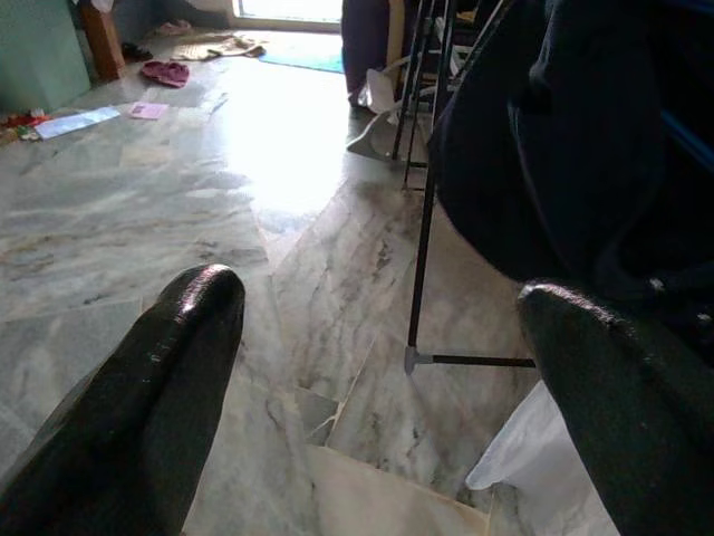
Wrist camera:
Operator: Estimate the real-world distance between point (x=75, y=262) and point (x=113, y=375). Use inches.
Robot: 49.6
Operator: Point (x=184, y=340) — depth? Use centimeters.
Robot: 6.9
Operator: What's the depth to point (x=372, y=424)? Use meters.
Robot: 0.884
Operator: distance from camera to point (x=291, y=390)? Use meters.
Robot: 0.919
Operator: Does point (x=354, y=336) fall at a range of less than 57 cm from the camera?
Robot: No
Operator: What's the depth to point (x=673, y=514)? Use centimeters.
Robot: 6.2
